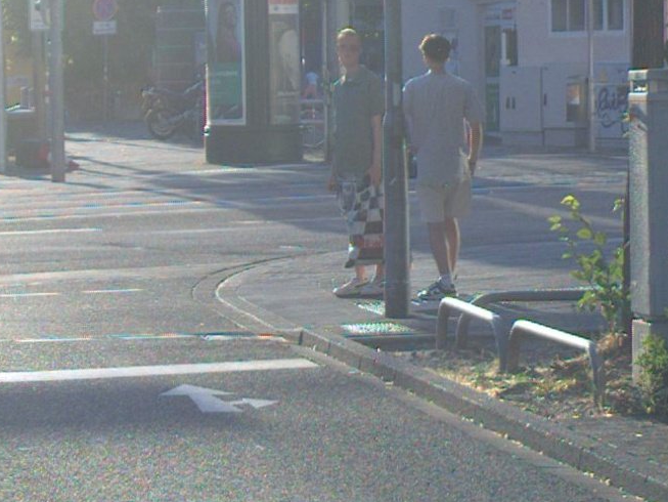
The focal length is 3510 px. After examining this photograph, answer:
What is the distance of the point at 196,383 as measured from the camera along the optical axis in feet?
59.0

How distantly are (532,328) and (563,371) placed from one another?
8.79 feet

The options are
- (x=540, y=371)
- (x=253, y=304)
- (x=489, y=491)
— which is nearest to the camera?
(x=489, y=491)

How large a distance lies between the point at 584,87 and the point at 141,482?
146 ft

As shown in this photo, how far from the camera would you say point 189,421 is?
1610 cm

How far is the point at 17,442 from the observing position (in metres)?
15.2

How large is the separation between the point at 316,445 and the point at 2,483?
78.4 inches

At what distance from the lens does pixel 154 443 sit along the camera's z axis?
15.1 metres

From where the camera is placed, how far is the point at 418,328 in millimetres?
20926

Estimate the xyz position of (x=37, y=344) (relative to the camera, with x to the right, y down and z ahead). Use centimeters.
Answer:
(-175, 55, 2071)

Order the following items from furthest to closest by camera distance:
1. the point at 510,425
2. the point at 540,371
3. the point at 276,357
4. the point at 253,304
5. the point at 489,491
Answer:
the point at 253,304, the point at 276,357, the point at 540,371, the point at 510,425, the point at 489,491

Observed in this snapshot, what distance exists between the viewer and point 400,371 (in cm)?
1879

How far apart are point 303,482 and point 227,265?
14665 millimetres

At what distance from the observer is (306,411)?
16.6m

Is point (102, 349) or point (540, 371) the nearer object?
point (540, 371)

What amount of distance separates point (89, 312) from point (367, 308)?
1853mm

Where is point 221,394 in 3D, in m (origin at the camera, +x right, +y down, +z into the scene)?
(-0.56, 0.71, 17.42)

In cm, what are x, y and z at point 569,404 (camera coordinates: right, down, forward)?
(109, 70, 1631)

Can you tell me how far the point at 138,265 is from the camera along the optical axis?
2815cm

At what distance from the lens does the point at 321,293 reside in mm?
24891

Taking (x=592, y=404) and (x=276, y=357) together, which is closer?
(x=592, y=404)

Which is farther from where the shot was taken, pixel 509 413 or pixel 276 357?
pixel 276 357

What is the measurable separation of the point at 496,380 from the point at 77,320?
218 inches
